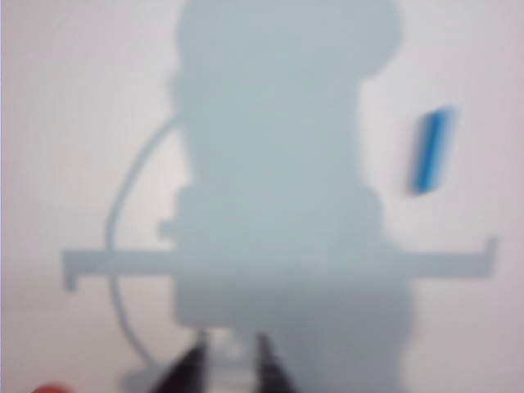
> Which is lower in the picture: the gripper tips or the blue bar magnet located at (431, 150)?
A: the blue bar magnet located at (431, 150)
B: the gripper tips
B
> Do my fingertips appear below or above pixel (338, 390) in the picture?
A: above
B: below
A
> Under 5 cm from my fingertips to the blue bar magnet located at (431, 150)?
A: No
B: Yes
A
